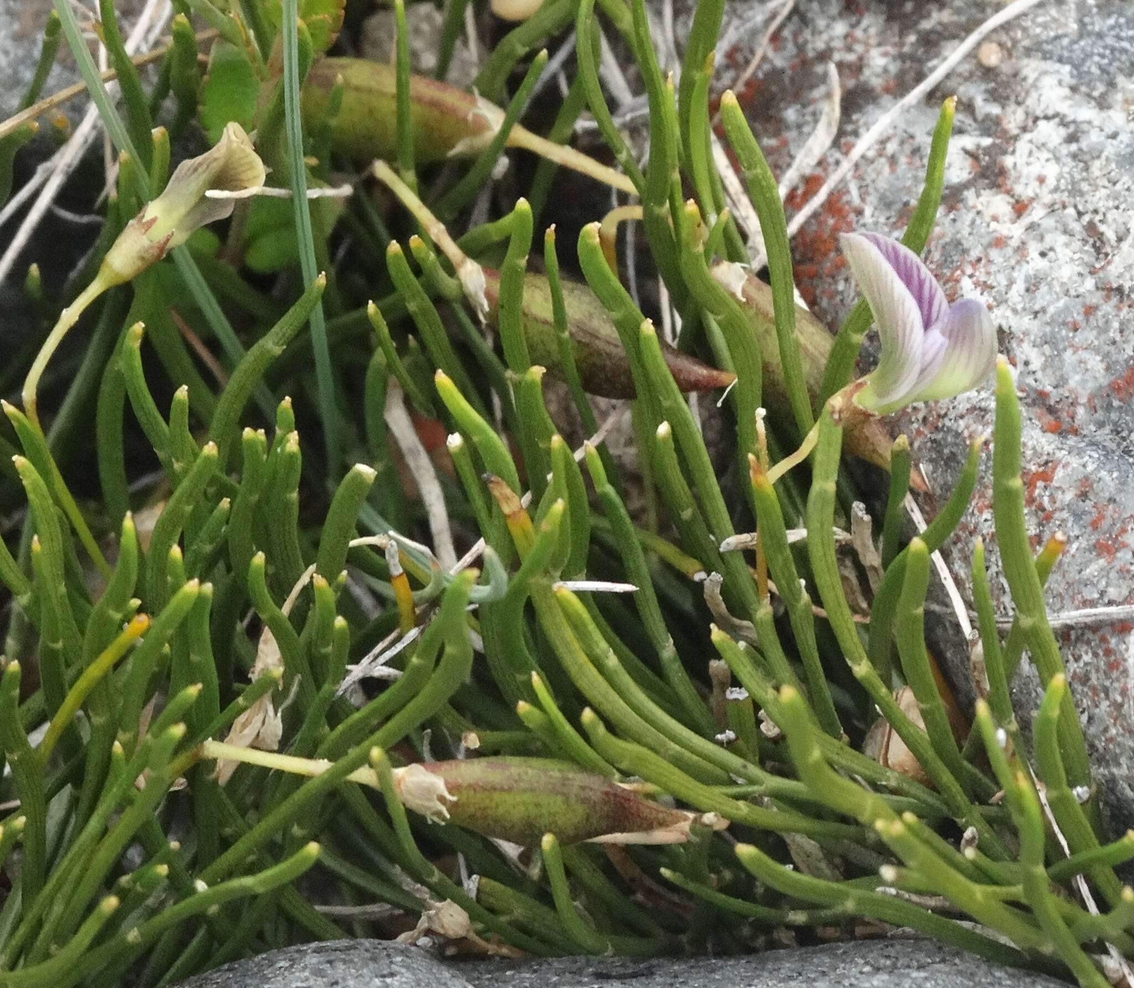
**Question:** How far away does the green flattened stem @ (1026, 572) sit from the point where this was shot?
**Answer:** 93 millimetres

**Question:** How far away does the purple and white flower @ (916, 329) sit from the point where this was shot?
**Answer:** 99 millimetres

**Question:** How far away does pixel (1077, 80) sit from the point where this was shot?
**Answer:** 123 millimetres

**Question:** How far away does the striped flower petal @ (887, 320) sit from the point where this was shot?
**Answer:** 99 millimetres

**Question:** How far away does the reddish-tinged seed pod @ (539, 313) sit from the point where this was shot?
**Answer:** 115 millimetres

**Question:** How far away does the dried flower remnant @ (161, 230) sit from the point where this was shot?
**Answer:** 107 millimetres

